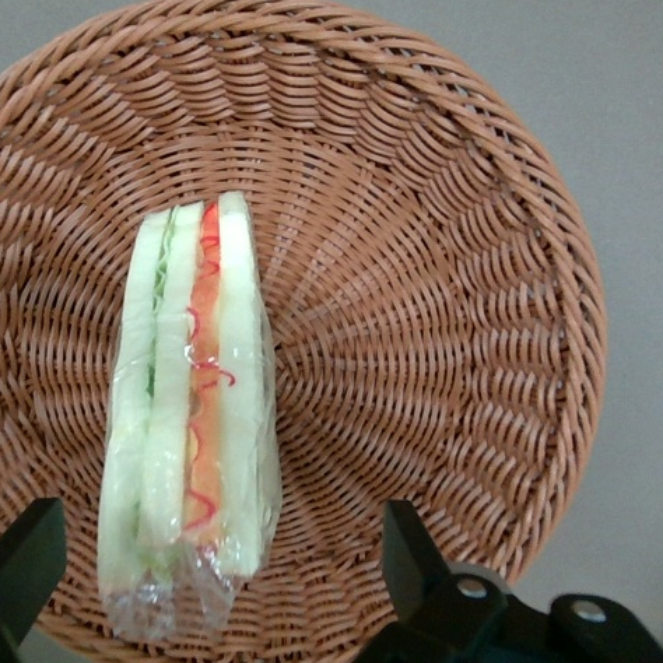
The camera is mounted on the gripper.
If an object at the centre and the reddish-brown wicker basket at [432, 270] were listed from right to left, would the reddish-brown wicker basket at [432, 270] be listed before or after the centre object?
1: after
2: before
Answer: 2
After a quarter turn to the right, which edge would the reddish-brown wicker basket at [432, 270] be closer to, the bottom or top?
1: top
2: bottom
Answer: 2
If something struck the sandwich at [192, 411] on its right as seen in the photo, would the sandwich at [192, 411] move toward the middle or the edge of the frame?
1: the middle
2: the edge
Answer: 2
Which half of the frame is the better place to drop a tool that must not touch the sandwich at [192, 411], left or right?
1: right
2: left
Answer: 1
